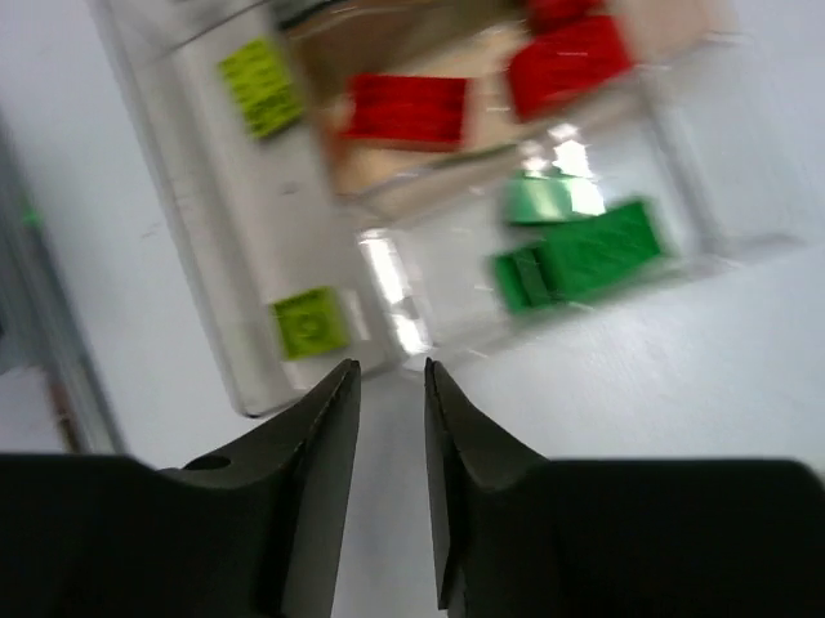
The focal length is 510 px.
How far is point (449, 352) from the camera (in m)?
0.27
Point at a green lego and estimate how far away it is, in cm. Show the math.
Location: (307, 318)
Endpoints: (280, 333), (339, 314)
Size in pixels = sqrt((339 - 280)^2 + (333 - 314)^2) = 62 px
True size: about 3.4 cm
Depth = focal length * true size / size in pixels = 510 * 3.4 / 62 = 28.0 cm
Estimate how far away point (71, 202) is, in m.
0.31
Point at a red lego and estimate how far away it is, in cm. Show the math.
Location: (402, 112)
Endpoints: (354, 108), (463, 116)
Size in pixels = sqrt((463 - 354)^2 + (116 - 108)^2) = 109 px
True size: about 5.5 cm
Depth = focal length * true size / size in pixels = 510 * 5.5 / 109 = 25.7 cm
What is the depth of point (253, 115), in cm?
26.9
